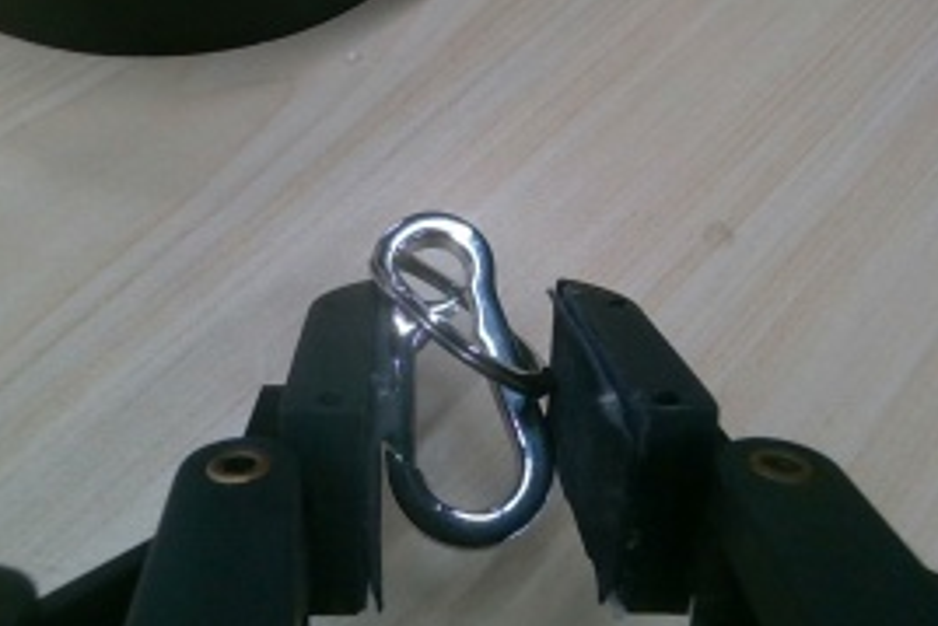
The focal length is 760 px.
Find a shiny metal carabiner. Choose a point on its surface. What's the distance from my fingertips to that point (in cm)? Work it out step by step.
Where the fingertips would meet: pixel (460, 348), depth ≈ 11.4 cm
Shiny metal carabiner: pixel (495, 354), depth ≈ 9.8 cm
Ahead = object depth − fingertip depth = 9.8 − 11.4 = -1.6 cm
Right of the fingertips ≈ 0.3 cm
Down from the fingertips ≈ 0.0 cm
Distance = √(ahead² + right² + down²) = √((-1.6)² + 0.3² + 0.0²) = 1.6 cm
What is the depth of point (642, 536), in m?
0.08
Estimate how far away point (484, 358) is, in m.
0.10
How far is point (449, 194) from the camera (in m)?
0.15
